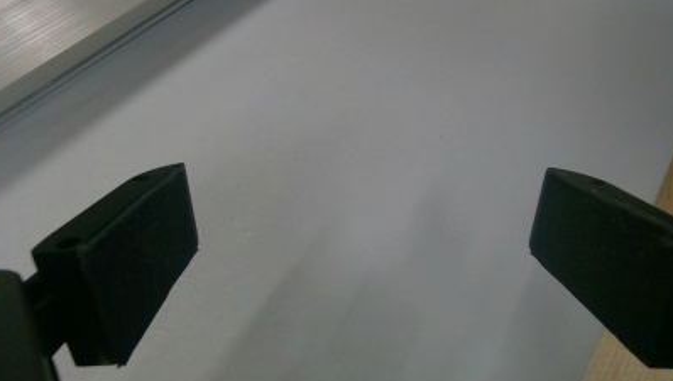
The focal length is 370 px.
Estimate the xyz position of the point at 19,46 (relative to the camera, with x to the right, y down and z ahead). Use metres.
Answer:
(-0.170, -0.077, 0.196)

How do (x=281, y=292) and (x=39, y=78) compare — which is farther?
(x=39, y=78)

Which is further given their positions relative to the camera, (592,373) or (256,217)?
(256,217)

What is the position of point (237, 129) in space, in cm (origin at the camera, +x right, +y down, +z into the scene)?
(-4.7, -2.9, 17.6)

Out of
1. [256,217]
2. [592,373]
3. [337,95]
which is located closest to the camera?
[592,373]

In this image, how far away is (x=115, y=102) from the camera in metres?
0.19

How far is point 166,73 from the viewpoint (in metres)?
0.20

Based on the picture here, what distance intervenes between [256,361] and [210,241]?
0.163 feet

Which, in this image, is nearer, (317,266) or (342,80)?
(317,266)

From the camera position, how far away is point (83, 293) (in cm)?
6.4

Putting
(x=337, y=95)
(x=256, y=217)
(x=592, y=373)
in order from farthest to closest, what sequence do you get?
1. (x=337, y=95)
2. (x=256, y=217)
3. (x=592, y=373)

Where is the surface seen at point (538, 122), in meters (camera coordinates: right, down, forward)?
(0.094, -0.032, 0.170)

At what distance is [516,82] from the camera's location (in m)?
0.18

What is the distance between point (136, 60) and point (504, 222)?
209 mm

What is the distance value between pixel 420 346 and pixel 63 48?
225 mm

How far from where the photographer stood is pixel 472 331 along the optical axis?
0.406 feet

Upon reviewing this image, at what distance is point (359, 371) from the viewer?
0.390 ft

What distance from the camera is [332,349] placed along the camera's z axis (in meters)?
0.12

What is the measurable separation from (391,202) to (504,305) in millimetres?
56

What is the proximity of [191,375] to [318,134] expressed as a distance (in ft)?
0.35

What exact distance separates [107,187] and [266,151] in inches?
2.82

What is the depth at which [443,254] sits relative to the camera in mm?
138

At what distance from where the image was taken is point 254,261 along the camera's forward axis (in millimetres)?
141
